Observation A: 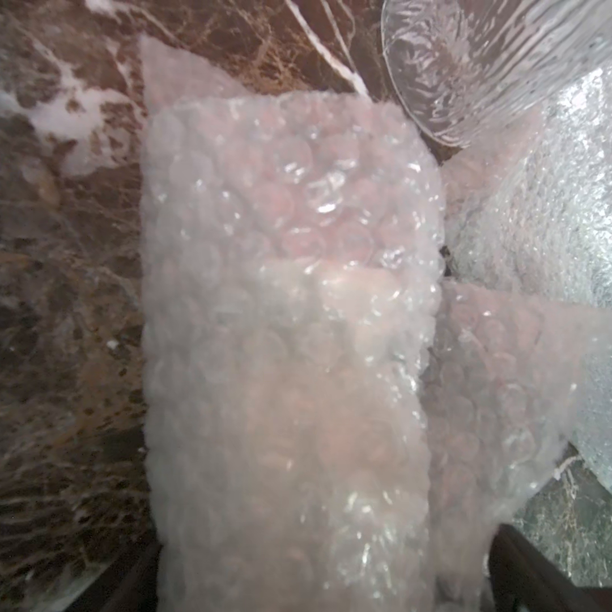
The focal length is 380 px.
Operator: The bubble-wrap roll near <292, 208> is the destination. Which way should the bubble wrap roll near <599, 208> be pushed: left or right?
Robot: left
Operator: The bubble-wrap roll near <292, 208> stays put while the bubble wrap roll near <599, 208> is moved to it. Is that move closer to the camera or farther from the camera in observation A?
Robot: closer
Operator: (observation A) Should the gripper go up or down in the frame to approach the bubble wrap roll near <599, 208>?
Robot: up
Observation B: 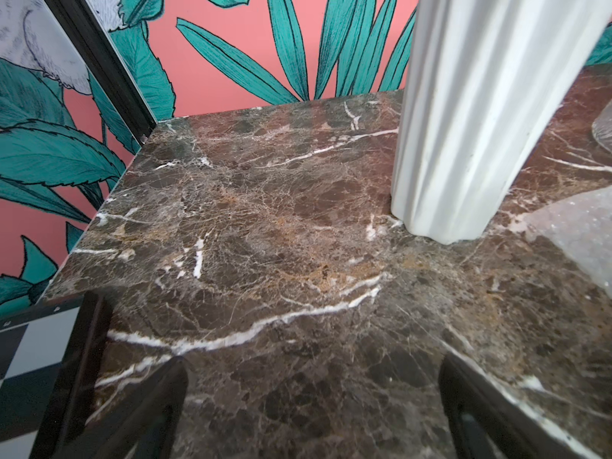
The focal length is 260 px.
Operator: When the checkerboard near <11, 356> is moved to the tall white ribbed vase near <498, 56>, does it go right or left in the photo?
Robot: right
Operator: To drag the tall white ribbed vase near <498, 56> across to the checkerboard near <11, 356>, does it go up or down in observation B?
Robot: down
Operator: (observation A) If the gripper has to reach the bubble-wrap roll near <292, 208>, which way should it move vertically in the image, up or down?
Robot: up
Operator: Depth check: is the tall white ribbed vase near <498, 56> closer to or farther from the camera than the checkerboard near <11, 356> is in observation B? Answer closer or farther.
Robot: closer
